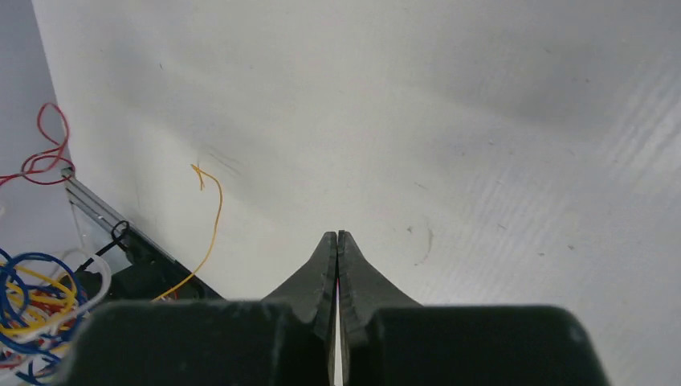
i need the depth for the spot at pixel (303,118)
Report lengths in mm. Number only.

277

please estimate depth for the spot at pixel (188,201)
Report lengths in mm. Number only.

422

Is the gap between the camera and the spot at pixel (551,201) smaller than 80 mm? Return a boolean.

False

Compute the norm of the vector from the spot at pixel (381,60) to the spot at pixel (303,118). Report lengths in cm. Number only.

8.1

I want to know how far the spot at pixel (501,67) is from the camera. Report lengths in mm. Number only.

188

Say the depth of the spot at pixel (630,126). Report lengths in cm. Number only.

16.6

